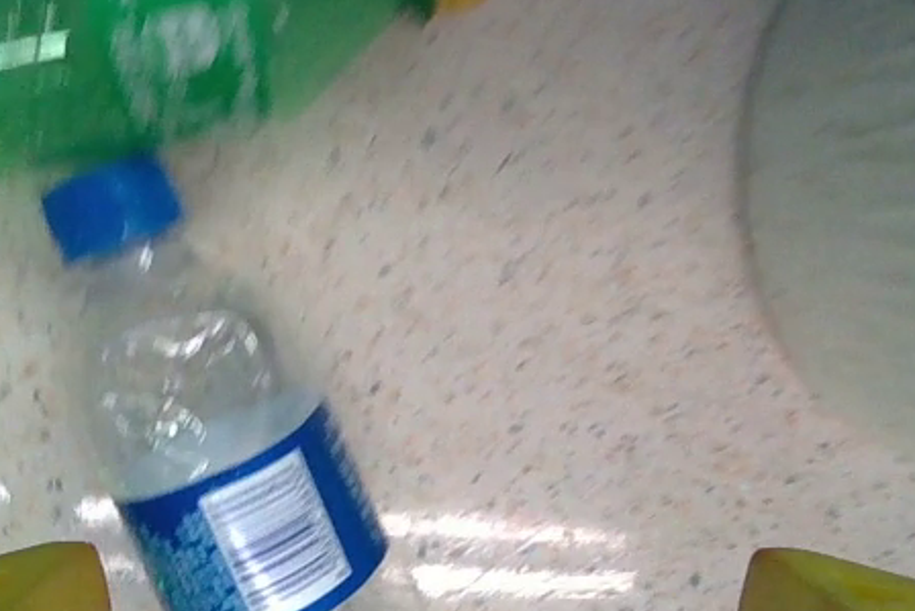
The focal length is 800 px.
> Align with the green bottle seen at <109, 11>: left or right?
left
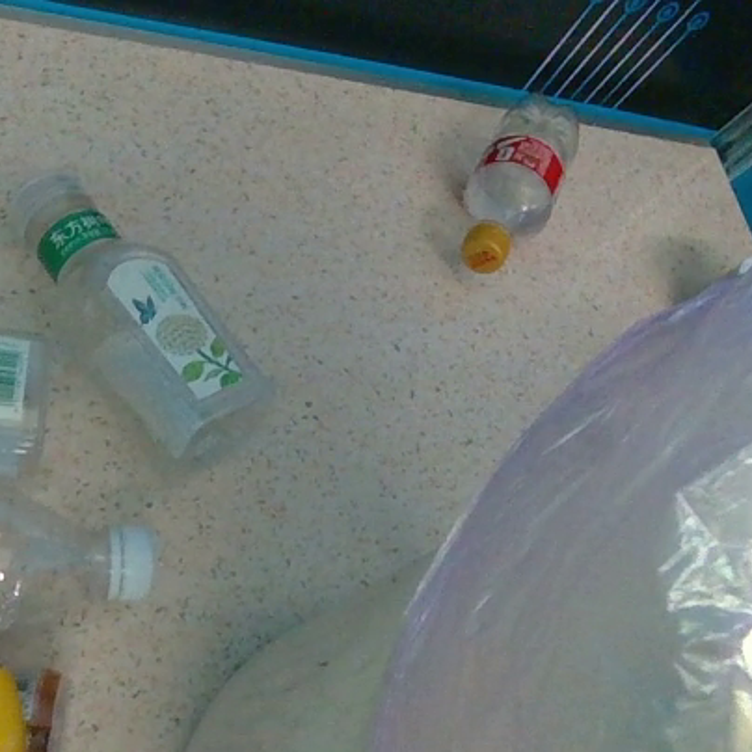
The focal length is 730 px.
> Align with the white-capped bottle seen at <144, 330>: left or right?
left
